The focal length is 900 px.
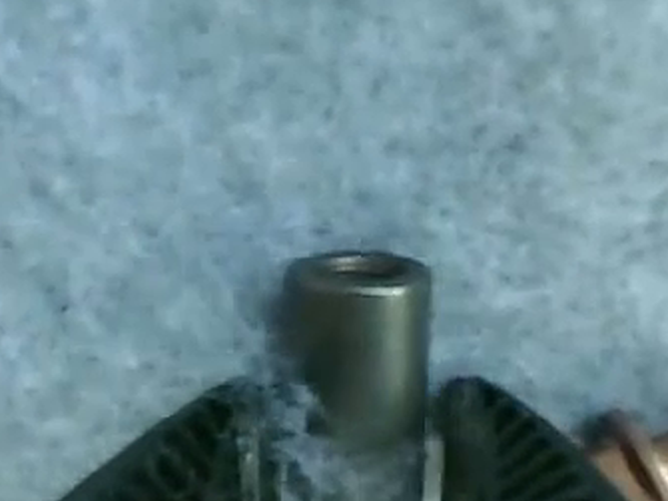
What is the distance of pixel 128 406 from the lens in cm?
12.0

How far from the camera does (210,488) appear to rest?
0.102 metres

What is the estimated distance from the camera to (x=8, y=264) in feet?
0.379

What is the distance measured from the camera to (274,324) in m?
0.116

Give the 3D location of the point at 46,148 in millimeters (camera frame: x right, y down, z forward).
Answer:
(-36, -13, 112)

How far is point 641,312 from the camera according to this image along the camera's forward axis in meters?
0.115

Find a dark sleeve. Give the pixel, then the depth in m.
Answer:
[359, 326], 0.101 m

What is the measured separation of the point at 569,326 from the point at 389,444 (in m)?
0.029

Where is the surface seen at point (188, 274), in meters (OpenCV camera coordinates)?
(-0.019, 0.003, 0.115)

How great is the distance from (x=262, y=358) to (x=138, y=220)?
0.94 inches

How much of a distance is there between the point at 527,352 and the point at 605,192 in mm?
23

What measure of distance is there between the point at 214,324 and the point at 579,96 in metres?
0.054

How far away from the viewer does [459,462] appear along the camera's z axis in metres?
0.108

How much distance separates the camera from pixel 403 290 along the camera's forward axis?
0.331 feet

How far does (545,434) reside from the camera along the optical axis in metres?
0.104
